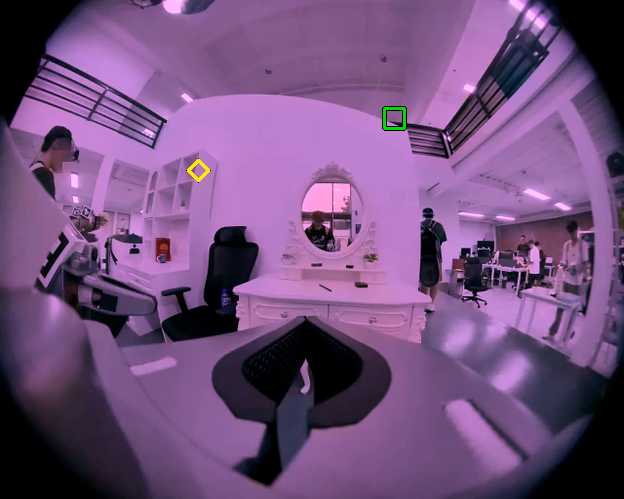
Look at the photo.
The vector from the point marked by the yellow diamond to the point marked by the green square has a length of 357 cm.
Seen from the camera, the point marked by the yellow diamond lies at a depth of 114 cm.
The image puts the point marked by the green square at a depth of 222 cm.
